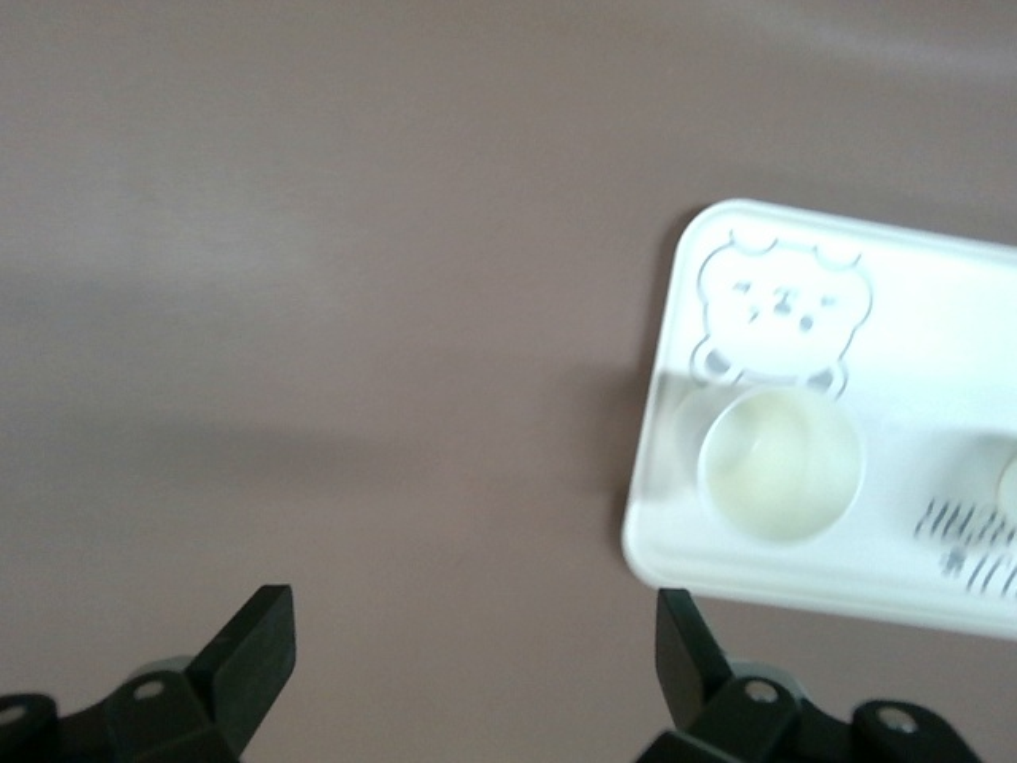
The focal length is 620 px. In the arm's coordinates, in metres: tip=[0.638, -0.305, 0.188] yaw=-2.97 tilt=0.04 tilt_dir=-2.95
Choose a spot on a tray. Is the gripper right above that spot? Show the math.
Tray: at (936, 398)
Where the gripper would land: (481, 468)
Offset right in the picture ≈ 0.268 m
Offset up in the picture ≈ 0.033 m
Picture right, in the arm's axes = (cos(yaw), sin(yaw)) = (cos(-2.97), sin(-2.97)) = (-0.985, -0.171)
Picture up, in the arm's axes = (-sin(yaw), cos(yaw)) = (0.171, -0.985)
Move = offset right × picture right + offset up × picture up = 0.268 × (-0.985, -0.171) + 0.033 × (0.171, -0.985) = (-0.258, -0.078) m
Target = tip + move = (0.638, -0.305) + (-0.258, -0.078) = (0.380, -0.383) m
Distance to move = √((-0.258)² + (-0.078)²) = 0.270 m
Lined up (within 0.02 m)? 0.270 ≥ 0.02, so no
